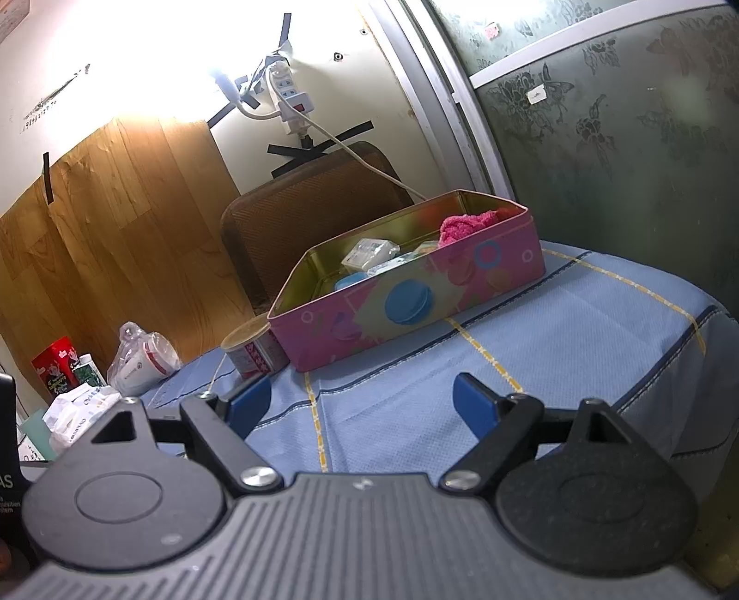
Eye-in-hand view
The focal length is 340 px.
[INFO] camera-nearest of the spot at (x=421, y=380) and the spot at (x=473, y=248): spot at (x=421, y=380)
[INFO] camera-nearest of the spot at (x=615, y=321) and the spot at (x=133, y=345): spot at (x=615, y=321)
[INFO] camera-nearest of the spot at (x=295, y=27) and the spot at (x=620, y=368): spot at (x=620, y=368)
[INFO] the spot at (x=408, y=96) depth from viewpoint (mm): 642
